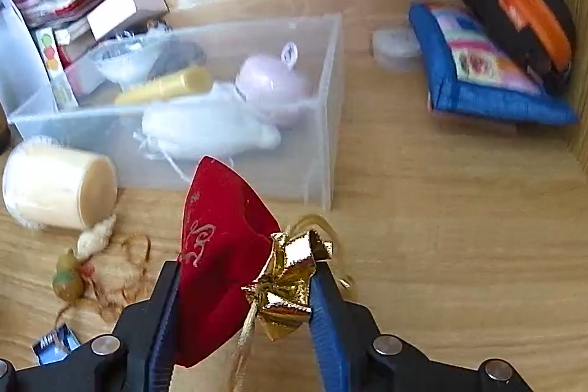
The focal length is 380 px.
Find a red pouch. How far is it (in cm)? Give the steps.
Location: (226, 239)
Edge pixels: (179, 256), (253, 280)
Size in pixels = √((253 - 179)² + (280 - 256)²) = 78 px
Real size ≈ 2.3 cm
Depth = focal length × real size / size in pixels = 380 × 2.3 / 78 = 11.2 cm
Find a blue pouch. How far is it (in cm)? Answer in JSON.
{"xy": [472, 78], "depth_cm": 23.3}
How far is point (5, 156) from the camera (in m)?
0.38
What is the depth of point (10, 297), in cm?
21.7
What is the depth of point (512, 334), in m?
0.14
